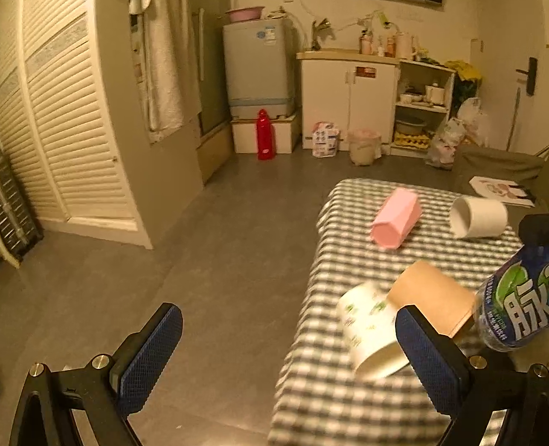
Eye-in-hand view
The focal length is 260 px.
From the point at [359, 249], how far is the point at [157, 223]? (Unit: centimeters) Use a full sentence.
Going straight from the point at [359, 249] to the point at [157, 223] covers 108.7 cm.

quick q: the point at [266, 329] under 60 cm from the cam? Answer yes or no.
No

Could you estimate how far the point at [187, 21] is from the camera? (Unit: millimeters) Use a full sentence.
The distance between the lens and the point at [187, 21] is 1029 mm.

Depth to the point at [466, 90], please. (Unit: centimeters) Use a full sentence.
The camera sees the point at [466, 90] at a depth of 148.4 cm.

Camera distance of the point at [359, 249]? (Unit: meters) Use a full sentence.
In camera coordinates, the point at [359, 249] has a depth of 0.372 m.

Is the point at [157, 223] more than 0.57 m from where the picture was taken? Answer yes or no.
Yes

